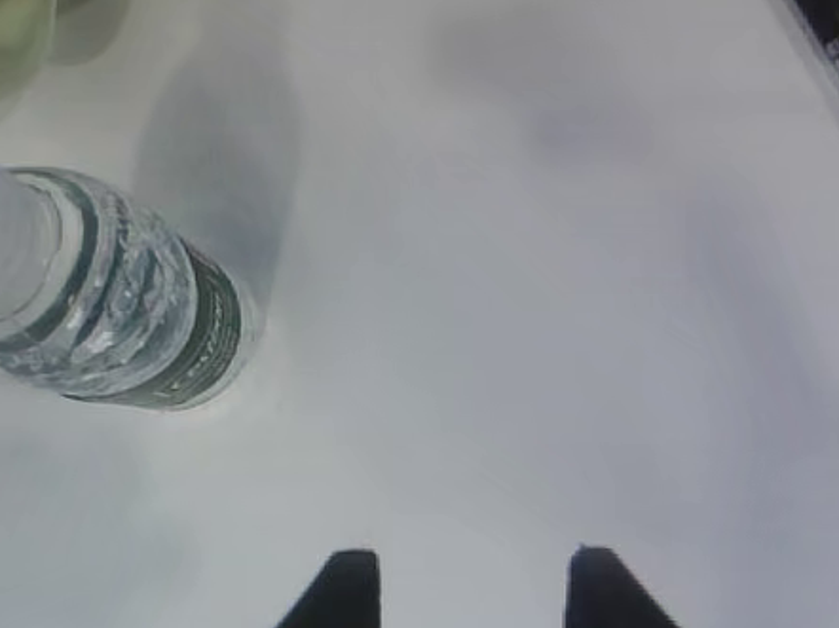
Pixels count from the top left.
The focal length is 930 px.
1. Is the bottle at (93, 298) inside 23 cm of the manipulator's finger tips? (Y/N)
Y
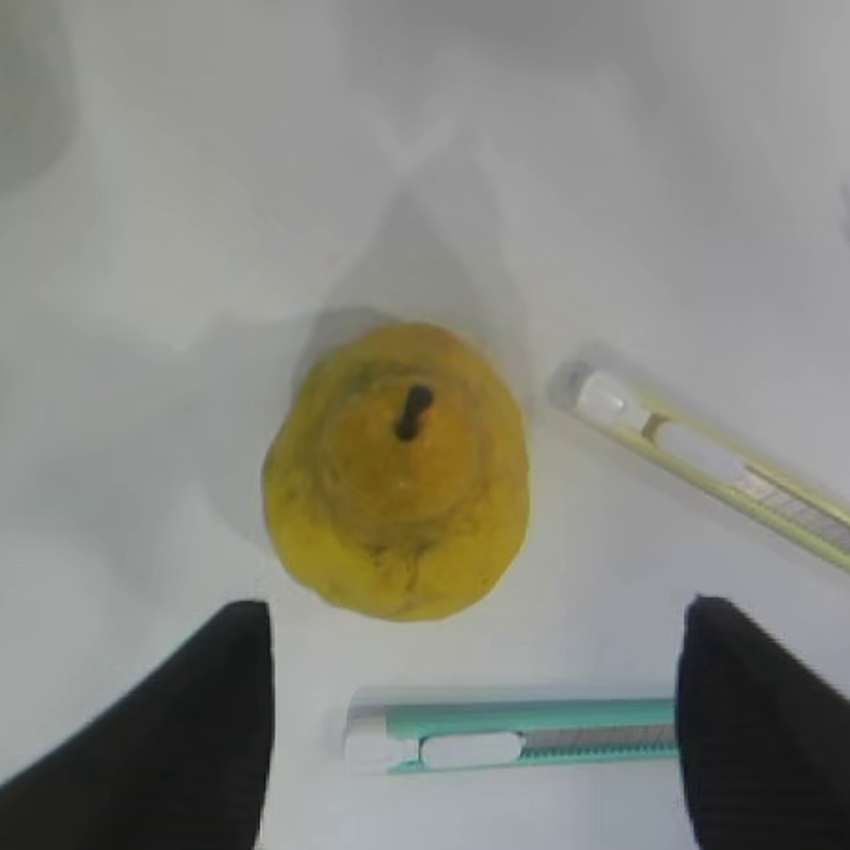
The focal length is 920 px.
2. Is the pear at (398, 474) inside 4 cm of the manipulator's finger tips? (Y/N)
N
